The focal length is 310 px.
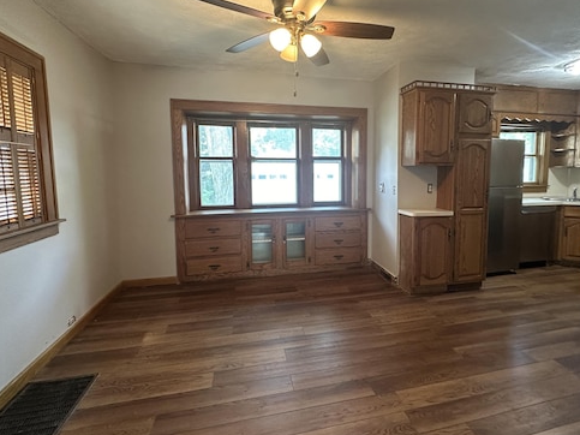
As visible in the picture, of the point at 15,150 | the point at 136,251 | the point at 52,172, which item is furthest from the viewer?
the point at 136,251

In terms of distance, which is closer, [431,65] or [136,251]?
[431,65]

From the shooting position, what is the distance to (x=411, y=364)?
2126 mm

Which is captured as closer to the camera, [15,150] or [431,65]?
[15,150]

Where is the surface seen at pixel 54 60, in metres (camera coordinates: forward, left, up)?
(2.54, 1.80, 1.23)

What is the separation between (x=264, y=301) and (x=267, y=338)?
0.73m

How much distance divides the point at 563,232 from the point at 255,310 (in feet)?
13.8

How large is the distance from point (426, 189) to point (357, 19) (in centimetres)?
199

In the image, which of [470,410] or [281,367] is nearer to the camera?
[470,410]

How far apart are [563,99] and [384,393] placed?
4.88 meters

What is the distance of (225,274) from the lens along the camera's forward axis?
13.0ft

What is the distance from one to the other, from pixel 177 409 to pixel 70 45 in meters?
2.94

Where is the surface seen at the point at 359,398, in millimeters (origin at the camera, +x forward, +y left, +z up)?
(1864, -430, -1068)

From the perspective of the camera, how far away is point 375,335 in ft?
8.28

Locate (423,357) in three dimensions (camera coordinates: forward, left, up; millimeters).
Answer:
(2193, -979, -1006)

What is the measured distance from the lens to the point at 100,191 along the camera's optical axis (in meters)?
3.34

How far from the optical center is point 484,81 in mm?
3740

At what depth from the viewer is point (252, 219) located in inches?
154

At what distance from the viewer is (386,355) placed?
7.41ft

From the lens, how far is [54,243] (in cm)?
256

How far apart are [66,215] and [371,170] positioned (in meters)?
3.26

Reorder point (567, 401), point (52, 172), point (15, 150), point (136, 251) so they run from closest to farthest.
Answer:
1. point (567, 401)
2. point (15, 150)
3. point (52, 172)
4. point (136, 251)

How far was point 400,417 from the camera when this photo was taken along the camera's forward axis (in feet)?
5.57
